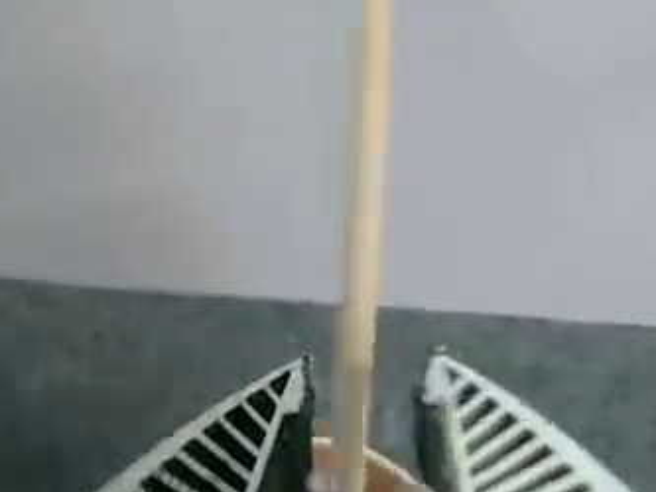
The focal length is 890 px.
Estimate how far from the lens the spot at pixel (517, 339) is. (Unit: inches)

Its depth is about 17.3in.

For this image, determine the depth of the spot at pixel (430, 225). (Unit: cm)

About 40.1cm from the camera.

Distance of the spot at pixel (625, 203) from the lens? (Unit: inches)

I'd estimate 15.1in.

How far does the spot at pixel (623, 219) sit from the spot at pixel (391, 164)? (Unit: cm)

Close to 10.9cm.

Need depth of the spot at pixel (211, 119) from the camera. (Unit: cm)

Close to 36.1cm.

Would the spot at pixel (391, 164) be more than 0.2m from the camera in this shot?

yes

